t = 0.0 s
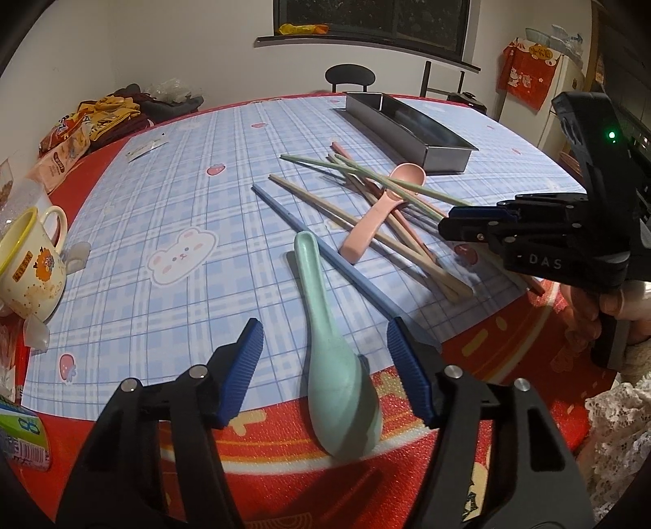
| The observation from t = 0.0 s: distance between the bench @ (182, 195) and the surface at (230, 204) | 2.7 in |
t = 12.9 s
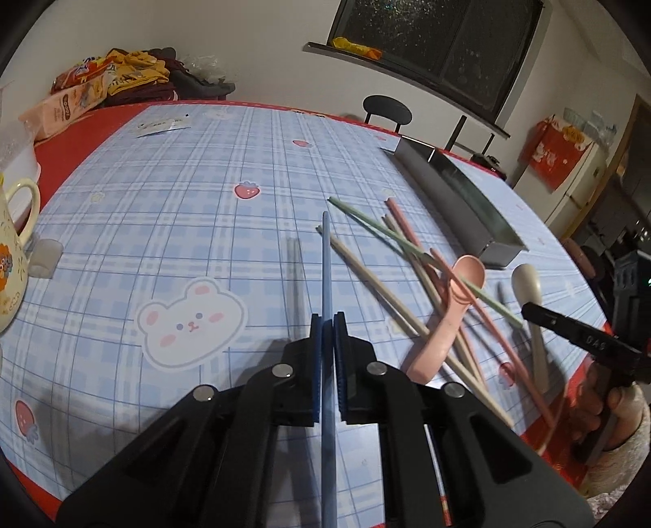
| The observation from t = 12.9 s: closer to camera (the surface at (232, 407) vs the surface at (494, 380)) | the surface at (232, 407) |
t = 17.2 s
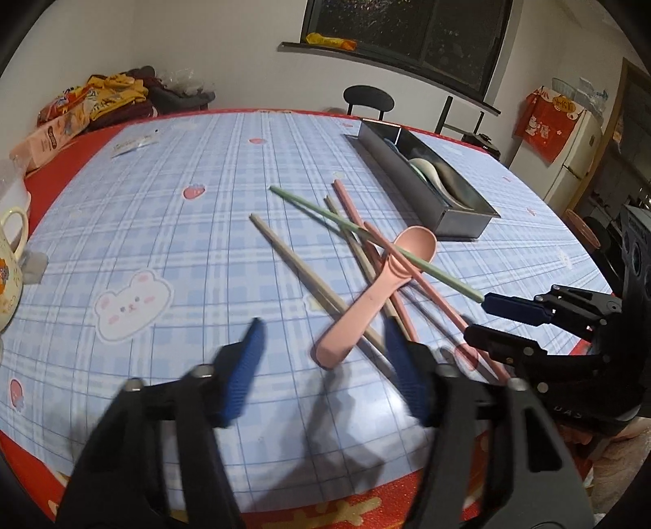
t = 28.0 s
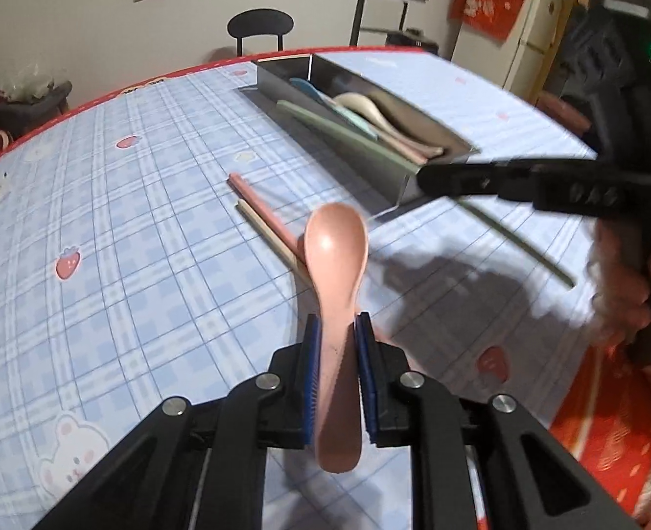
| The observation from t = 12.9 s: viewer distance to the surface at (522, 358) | 6.8 in |
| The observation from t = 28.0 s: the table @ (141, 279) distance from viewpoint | 6.4 in |
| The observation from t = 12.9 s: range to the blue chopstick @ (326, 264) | 6.2 in |
